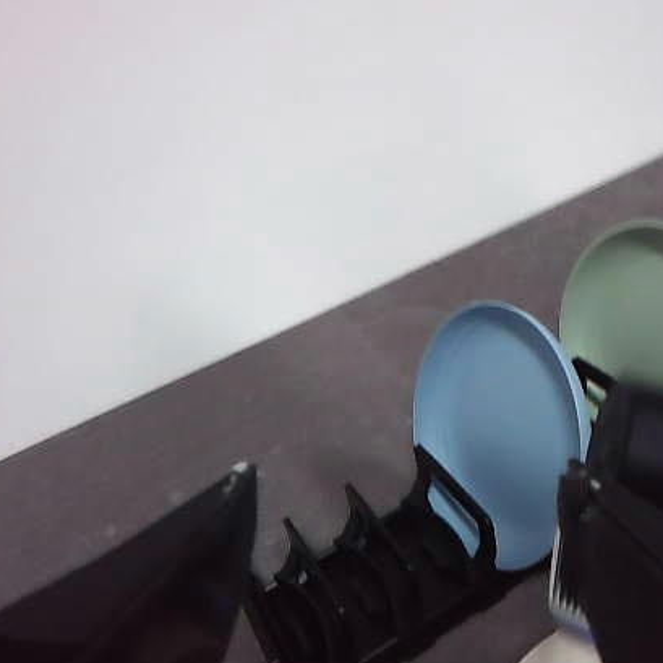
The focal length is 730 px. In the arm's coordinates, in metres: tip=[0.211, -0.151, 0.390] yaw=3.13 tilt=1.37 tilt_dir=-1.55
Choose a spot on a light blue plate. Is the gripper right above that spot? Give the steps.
Light blue plate: pixel (503, 427)
Going straight down, the gripper lands: below the image
Gap right in the image ~ 0.021 m
Gap up in the image ~ 0.341 m
Image right, in the arm's axes = (cos(yaw), sin(yaw)) = (cos(3.13), sin(3.13)) = (-1.000, 0.012)
Image up, in the arm's axes = (-sin(yaw), cos(yaw)) = (-0.012, -1.000)
Move = gap right * image right + gap up * image up = 0.021 * (-1.000, 0.012) + 0.341 * (-0.012, -1.000) = (-0.025, -0.341) m
Goal = tip + move = (0.211, -0.151) + (-0.025, -0.341) = (0.186, -0.492) m
Length of the move = sqrt((-0.025)**2 + (-0.341)**2) = 0.342 m
Lined up (within 0.02 m)? 0.342 >= 0.02, so no
